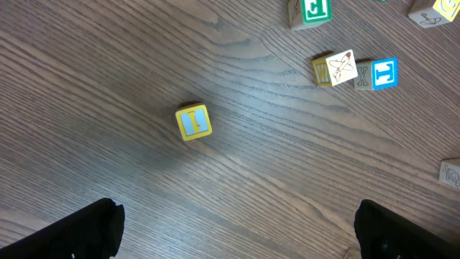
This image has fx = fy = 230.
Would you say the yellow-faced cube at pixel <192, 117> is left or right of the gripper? Left
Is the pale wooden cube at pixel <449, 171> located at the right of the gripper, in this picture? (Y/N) Y
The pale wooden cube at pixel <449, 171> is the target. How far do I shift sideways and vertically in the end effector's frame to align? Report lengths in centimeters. Right 28.7 cm; down 11.0 cm
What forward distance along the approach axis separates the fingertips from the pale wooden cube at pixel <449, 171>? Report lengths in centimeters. 17.8 cm
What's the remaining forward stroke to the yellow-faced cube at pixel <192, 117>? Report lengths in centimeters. 13.5 cm
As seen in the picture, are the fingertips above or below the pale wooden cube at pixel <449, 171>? Below
